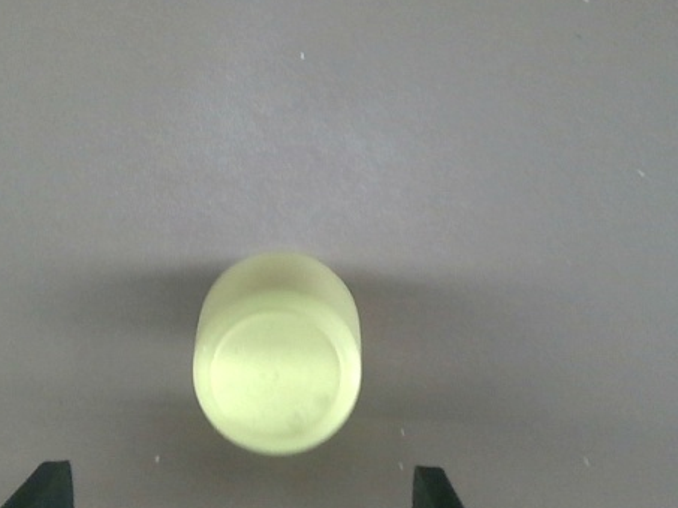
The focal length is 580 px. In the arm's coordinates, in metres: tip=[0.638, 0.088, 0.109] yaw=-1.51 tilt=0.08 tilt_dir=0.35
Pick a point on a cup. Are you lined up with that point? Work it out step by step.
Cup: pixel (277, 370)
Going straight down, the gripper lands at: (255, 444)
Gap right in the image ≈ 0.008 m
Gap up in the image ≈ 0.026 m
Image right, in the arm's axes = (cos(yaw), sin(yaw)) = (cos(-1.51), sin(-1.51)) = (0.061, -0.998)
Image up, in the arm's axes = (-sin(yaw), cos(yaw)) = (0.998, 0.061)
Move = gap right × image right + gap up × image up = 0.008 × (0.061, -0.998) + 0.026 × (0.998, 0.061) = (0.026, -0.006) m
Goal = tip + move = (0.638, 0.088) + (0.026, -0.006) = (0.664, 0.082) m
Length of the move = √(0.026² + (-0.006)²) = 0.027 m
Lined up (within 0.02 m)? 0.027 ≥ 0.02, so no
